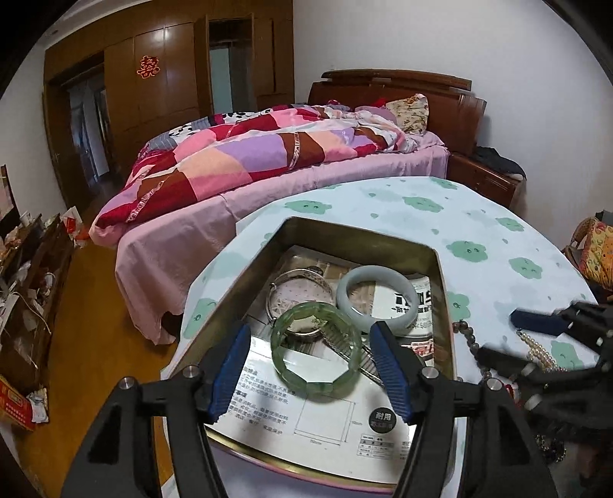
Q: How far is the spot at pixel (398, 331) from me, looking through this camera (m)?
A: 0.173 m
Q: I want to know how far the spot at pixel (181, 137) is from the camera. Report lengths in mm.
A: 1253 mm
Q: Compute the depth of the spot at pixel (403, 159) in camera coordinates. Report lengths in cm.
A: 112.0 cm
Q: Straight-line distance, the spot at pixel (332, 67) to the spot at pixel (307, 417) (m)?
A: 3.208 m
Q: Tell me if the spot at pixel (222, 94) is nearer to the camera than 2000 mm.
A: no
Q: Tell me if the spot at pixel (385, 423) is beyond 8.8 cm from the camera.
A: yes
